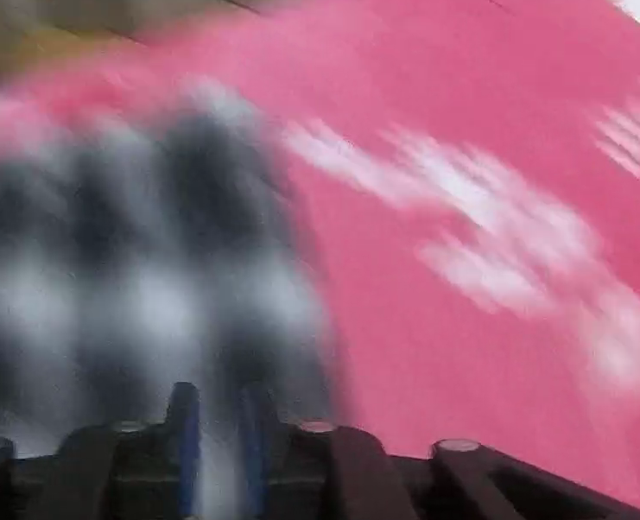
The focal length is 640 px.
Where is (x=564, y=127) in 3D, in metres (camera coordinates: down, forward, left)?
(-0.070, 0.327, -0.133)

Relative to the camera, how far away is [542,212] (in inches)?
11.65

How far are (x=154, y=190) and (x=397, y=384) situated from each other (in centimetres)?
13.8

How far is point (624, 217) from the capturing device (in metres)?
0.294

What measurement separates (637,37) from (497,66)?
0.383 feet

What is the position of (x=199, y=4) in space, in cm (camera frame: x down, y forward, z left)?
(-54.4, 128.9, 24.4)

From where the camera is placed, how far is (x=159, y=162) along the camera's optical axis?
0.978 ft

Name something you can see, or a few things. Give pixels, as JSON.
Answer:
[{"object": "plaid shirt", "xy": [118, 247]}]

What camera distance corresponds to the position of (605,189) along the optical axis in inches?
11.97

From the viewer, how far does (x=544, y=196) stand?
30.2cm

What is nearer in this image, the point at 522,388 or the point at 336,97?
the point at 522,388

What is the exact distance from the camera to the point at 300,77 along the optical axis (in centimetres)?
35.0

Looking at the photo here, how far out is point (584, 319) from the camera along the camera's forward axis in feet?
0.872

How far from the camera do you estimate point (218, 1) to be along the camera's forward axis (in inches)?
51.75

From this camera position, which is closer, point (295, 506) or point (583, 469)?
point (295, 506)

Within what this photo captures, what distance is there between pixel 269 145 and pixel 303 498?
24.8 centimetres

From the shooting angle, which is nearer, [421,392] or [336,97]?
[421,392]
